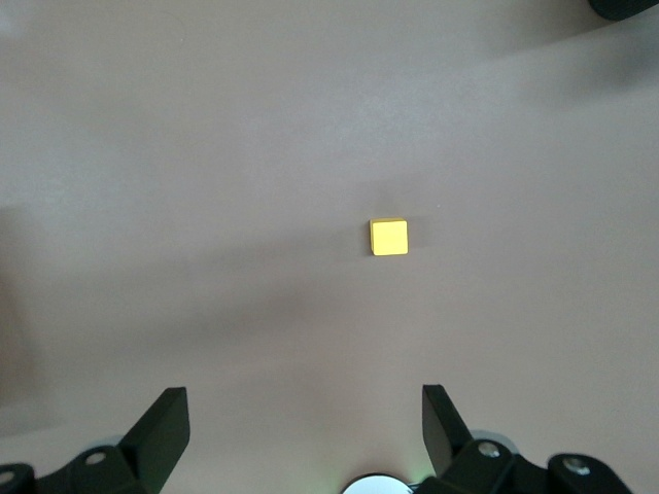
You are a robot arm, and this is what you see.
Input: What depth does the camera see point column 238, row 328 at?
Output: 66.8 cm
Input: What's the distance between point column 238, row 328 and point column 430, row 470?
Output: 43.4 cm
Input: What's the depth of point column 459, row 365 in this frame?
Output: 67.7 cm
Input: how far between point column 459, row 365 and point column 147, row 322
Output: 53.3 cm
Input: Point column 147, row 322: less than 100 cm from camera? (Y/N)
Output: Y
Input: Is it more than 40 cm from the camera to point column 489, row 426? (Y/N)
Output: Y
